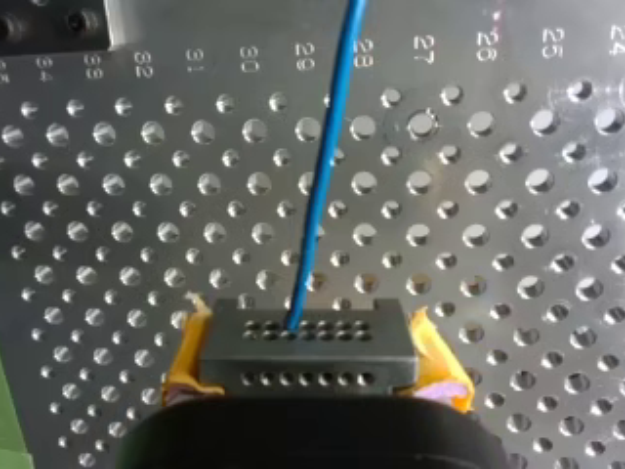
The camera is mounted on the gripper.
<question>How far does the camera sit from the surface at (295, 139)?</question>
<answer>216 millimeters</answer>
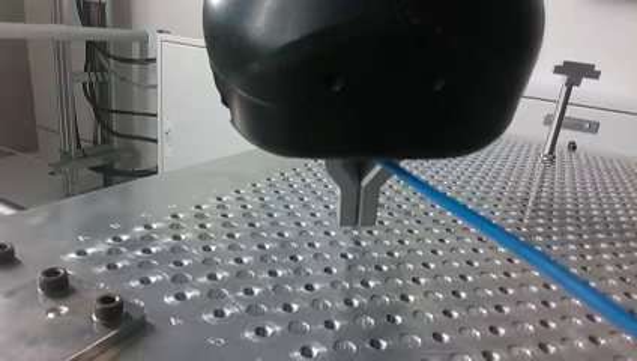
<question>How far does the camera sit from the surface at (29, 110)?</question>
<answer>2309 millimeters</answer>
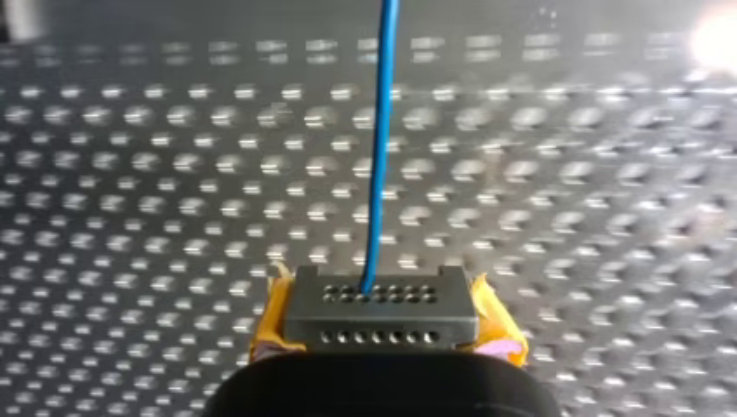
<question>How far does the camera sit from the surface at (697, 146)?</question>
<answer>186 millimeters</answer>
